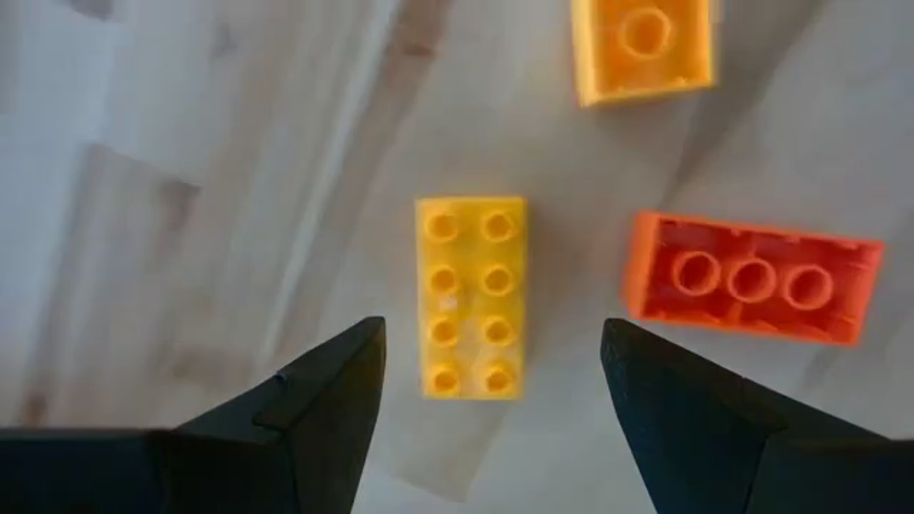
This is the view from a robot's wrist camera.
- What's the real length of the yellow brick seen at (471, 294), longest dimension?
- ~0.063 m
- For the yellow brick seen at (471, 294), is its width over 0.02 m? Write 1 for yes and 0 for no.
- 1
- If you stretched a string from the red-orange brick seen at (750, 279) straight to the small orange block seen at (643, 47), how long would it be?
- ~0.074 m
